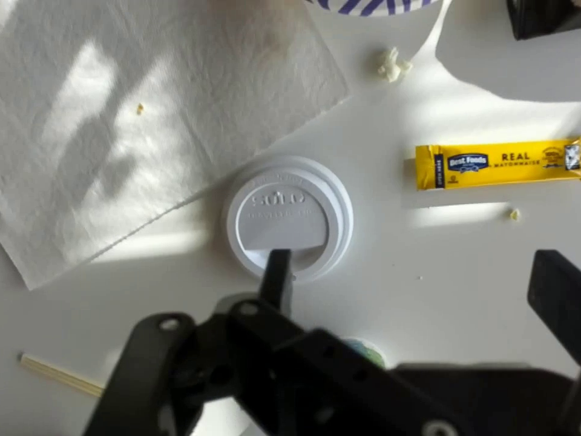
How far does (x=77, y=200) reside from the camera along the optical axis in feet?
1.096

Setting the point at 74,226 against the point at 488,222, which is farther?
the point at 74,226

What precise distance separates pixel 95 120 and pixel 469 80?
0.819ft

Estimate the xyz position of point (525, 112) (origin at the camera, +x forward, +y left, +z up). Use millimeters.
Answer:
(267, -147, 66)

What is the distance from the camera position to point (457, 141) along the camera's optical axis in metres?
0.278

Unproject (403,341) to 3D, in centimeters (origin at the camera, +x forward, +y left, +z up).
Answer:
(32.0, -8.3, -9.0)

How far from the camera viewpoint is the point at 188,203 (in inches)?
12.62

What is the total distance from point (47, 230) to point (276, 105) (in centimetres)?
19.9

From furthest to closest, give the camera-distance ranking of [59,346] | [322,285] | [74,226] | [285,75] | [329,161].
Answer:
[59,346], [74,226], [322,285], [329,161], [285,75]

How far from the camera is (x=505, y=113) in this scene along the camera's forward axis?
26.9cm

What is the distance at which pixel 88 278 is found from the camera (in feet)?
1.146

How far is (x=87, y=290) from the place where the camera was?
0.352 m

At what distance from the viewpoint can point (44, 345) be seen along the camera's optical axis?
372mm

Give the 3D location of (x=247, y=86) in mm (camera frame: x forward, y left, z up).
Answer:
(284, 27, 83)

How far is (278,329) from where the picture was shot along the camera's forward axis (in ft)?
0.343

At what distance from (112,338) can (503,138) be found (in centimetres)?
32.2

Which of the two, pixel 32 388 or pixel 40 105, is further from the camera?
pixel 32 388

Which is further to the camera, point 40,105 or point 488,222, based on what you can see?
point 40,105

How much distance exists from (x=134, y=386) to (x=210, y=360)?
2.6 cm

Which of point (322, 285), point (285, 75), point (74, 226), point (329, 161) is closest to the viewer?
point (285, 75)

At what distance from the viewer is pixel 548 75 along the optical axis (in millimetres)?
260

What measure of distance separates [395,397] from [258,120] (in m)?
0.234
